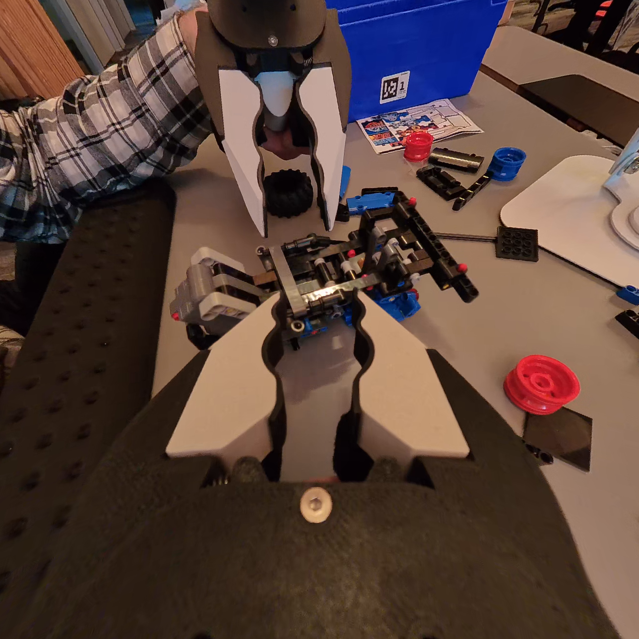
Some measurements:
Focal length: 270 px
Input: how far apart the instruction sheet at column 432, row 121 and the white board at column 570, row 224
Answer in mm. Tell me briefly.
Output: Roughly 241mm in a straight line.
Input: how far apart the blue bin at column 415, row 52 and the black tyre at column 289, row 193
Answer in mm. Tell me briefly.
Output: Roughly 270mm in a straight line.
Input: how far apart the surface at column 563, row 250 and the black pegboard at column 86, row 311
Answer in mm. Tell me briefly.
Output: Roughly 402mm in a straight line.
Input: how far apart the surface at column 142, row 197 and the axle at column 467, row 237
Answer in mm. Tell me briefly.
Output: Roughly 345mm in a straight line.
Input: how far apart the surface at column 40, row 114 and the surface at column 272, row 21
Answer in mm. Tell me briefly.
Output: Roughly 265mm in a straight line.
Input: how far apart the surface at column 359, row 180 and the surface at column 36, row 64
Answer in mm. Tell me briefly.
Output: Roughly 576mm in a straight line.
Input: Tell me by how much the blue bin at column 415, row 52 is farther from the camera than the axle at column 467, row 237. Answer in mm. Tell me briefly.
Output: It's 92mm deeper.
